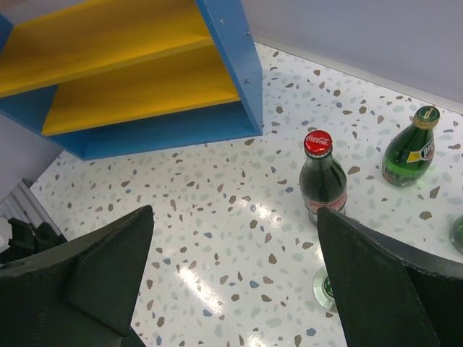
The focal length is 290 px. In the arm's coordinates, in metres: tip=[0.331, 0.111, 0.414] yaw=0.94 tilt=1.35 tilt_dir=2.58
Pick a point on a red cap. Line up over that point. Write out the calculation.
Red cap: at (317, 142)
Where the gripper would land: (306, 287)
Error right in the picture ≈ 0.048 m
Error up in the picture ≈ 0.106 m
Picture right, in the arm's axes = (cos(yaw), sin(yaw)) = (cos(0.94), sin(0.94)) = (0.590, 0.808)
Picture up, in the arm's axes = (-sin(yaw), cos(yaw)) = (-0.808, 0.590)
Move = error right * picture right + error up * picture up = 0.048 * (0.590, 0.808) + 0.106 * (-0.808, 0.590) = (-0.057, 0.101) m
Target = tip + move = (0.331, 0.111) + (-0.057, 0.101) = (0.274, 0.212) m
Distance to move = sqrt((-0.057)^2 + 0.101^2) = 0.116 m
Lined up already (within 0.02 m)? 0.116 >= 0.02, so no
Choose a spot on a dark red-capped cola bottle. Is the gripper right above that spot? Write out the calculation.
Dark red-capped cola bottle: at (322, 178)
Where the gripper would land: (306, 287)
Error right in the picture ≈ 0.049 m
Error up in the picture ≈ 0.098 m
Picture right, in the arm's axes = (cos(yaw), sin(yaw)) = (cos(0.94), sin(0.94)) = (0.590, 0.808)
Picture up, in the arm's axes = (-sin(yaw), cos(yaw)) = (-0.808, 0.590)
Move = error right * picture right + error up * picture up = 0.049 * (0.590, 0.808) + 0.098 * (-0.808, 0.590) = (-0.050, 0.097) m
Target = tip + move = (0.331, 0.111) + (-0.050, 0.097) = (0.281, 0.208) m
Distance to move = sqrt((-0.050)^2 + 0.097^2) = 0.109 m
Lined up (within 0.02 m)? 0.109 >= 0.02, so no
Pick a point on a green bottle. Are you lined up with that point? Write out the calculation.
Green bottle: at (409, 155)
Where the gripper would land: (306, 287)
Error right in the picture ≈ 0.177 m
Error up in the picture ≈ 0.165 m
Picture right, in the arm's axes = (cos(yaw), sin(yaw)) = (cos(0.94), sin(0.94)) = (0.590, 0.808)
Picture up, in the arm's axes = (-sin(yaw), cos(yaw)) = (-0.808, 0.590)
Move = error right * picture right + error up * picture up = 0.177 * (0.590, 0.808) + 0.165 * (-0.808, 0.590) = (-0.029, 0.240) m
Target = tip + move = (0.331, 0.111) + (-0.029, 0.240) = (0.302, 0.351) m
Distance to move = sqrt((-0.029)^2 + 0.240^2) = 0.242 m
Lined up (within 0.02 m)? 0.242 >= 0.02, so no
